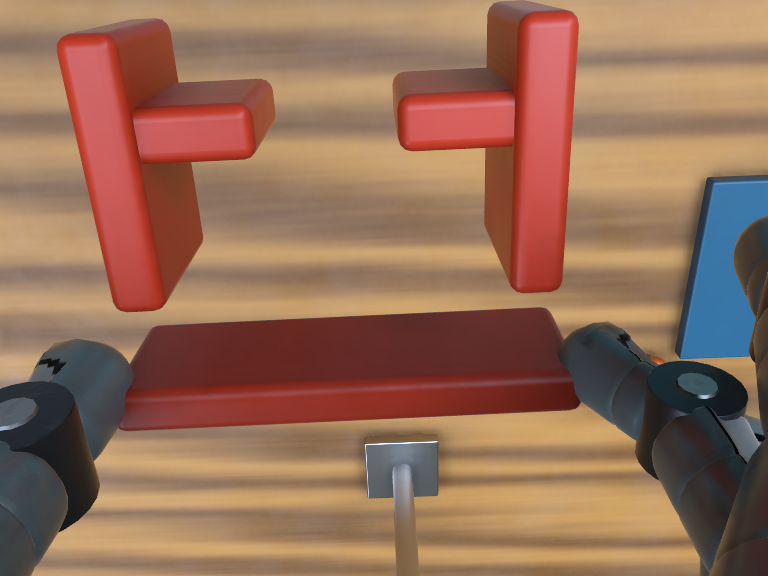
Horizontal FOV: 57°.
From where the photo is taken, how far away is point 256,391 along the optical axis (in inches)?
4.54

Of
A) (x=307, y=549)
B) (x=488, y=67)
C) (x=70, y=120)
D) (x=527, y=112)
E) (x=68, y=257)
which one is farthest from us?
(x=307, y=549)

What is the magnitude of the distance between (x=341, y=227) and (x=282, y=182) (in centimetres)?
5.1

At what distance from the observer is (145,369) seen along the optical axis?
122 millimetres

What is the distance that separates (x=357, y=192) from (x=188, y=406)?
0.37 metres

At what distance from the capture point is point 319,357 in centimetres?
12.3

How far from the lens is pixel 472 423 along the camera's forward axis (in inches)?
22.51

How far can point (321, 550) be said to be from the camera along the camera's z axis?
636 millimetres

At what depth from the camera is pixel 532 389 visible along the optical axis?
0.12 m

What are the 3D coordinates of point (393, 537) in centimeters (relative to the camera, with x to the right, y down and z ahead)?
(0.8, 22.1, 63.0)

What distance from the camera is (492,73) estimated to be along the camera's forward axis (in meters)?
0.11

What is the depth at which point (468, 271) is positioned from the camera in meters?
0.51

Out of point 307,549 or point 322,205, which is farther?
point 307,549

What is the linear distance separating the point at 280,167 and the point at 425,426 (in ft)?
0.79

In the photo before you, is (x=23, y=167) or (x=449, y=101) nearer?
(x=449, y=101)

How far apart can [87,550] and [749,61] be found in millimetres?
646

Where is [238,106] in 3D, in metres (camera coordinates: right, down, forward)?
(-0.020, -0.025, 0.097)

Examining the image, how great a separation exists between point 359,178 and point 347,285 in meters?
0.08

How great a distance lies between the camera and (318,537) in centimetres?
62.8

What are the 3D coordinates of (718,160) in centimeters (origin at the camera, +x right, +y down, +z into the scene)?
(22.2, -8.5, 47.2)

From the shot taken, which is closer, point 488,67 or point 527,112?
point 527,112

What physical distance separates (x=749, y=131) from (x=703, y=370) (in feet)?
1.38

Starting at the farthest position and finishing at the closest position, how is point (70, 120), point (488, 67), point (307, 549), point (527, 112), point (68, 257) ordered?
1. point (307, 549)
2. point (68, 257)
3. point (70, 120)
4. point (488, 67)
5. point (527, 112)
